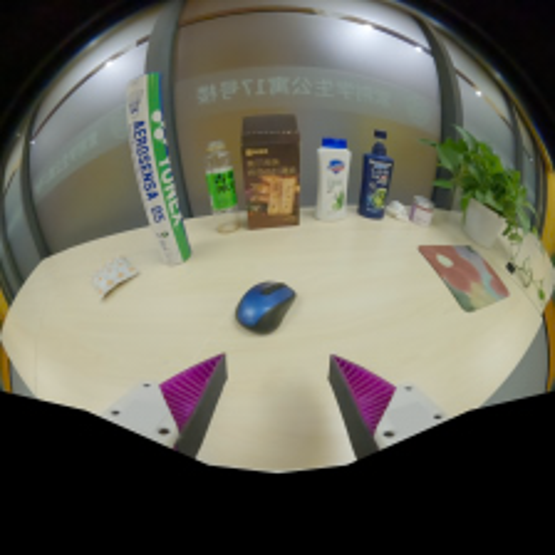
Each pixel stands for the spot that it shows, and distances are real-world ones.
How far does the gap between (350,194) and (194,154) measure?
51.3 centimetres

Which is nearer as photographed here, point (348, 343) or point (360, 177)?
point (348, 343)

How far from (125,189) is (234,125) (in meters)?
0.425

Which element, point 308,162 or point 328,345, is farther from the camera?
point 308,162

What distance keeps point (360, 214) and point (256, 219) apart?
277mm

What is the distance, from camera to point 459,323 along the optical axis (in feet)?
0.830

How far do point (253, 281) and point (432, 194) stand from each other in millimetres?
805

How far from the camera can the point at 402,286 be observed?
329 mm

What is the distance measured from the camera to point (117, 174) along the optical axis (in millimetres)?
516

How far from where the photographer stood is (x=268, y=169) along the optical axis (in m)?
0.401

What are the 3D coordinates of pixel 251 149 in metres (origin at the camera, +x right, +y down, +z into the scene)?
(-0.051, -0.247, 0.370)

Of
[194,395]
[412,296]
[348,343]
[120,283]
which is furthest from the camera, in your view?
[120,283]

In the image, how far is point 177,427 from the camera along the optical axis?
66 millimetres

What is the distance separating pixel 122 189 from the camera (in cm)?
55.4

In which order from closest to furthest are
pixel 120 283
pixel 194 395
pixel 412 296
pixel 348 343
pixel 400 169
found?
1. pixel 194 395
2. pixel 348 343
3. pixel 412 296
4. pixel 120 283
5. pixel 400 169

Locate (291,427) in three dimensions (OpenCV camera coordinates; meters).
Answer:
(0.014, 0.154, 0.182)

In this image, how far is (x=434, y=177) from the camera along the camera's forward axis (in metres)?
0.612

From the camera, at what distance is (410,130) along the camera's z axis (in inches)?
19.73

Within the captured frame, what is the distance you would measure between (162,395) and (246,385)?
150 millimetres

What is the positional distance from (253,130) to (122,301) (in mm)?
411

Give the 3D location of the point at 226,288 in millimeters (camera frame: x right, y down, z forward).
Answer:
(-83, 19, 345)

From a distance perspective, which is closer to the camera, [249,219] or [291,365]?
[291,365]

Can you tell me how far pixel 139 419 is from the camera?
0.062 m
